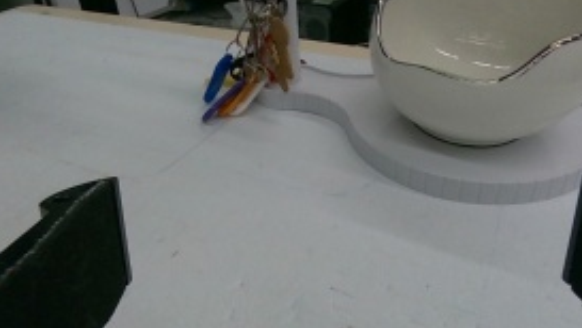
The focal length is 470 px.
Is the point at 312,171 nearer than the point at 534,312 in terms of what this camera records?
No

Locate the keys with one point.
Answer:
(250,54)

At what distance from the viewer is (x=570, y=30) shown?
0.272 metres

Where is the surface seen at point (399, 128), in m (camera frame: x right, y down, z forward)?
(0.072, -0.023, 0.306)

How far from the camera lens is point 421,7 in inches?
12.43

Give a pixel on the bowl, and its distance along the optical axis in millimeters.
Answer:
(489,39), 319 millimeters

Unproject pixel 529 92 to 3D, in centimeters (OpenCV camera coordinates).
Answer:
(12.1, -3.6, 23.3)

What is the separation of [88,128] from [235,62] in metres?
0.125

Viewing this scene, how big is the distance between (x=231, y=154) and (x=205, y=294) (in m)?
0.121

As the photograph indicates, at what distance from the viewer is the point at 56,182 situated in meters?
0.302

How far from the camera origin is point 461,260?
0.228m

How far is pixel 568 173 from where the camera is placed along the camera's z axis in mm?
261

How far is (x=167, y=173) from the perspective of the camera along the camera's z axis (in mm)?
303

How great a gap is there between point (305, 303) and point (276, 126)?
0.540 ft

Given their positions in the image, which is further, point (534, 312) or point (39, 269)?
point (534, 312)

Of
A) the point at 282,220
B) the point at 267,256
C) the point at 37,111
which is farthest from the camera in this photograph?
the point at 37,111

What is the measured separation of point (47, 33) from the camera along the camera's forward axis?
56.3 centimetres

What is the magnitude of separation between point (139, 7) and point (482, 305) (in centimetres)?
244.7

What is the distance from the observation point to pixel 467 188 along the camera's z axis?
261 millimetres
